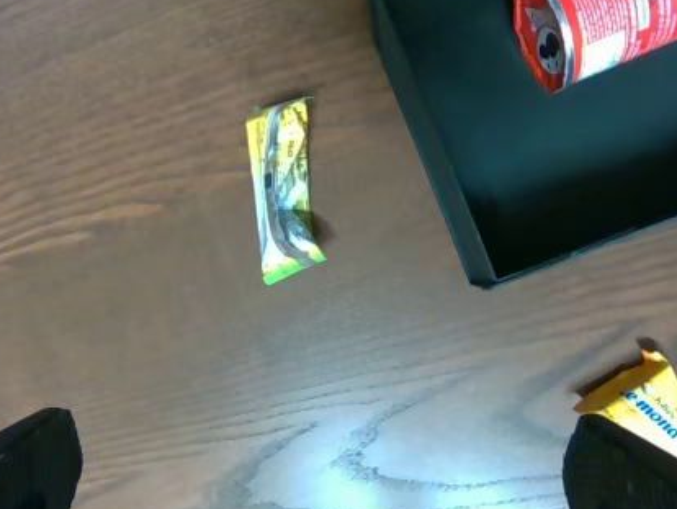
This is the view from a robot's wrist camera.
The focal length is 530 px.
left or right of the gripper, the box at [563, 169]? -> Pretty sure it's right.
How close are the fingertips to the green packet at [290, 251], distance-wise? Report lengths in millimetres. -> 253 mm in a straight line.
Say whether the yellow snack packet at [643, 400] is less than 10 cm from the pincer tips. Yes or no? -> no
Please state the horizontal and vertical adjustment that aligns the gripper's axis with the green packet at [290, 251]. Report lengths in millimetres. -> The alignment correction needed for the green packet at [290, 251] in the gripper's frame is 18 mm left and 80 mm down.
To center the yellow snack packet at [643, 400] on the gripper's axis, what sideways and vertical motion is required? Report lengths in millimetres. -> The gripper should go 193 mm right and 145 mm down.
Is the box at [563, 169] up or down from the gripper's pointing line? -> To aim directly at the box at [563, 169], the end effector must shift, in its own frame, down.
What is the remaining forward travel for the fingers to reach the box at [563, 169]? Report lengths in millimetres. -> 264 mm forward.
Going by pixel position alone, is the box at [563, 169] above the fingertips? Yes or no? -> Yes.
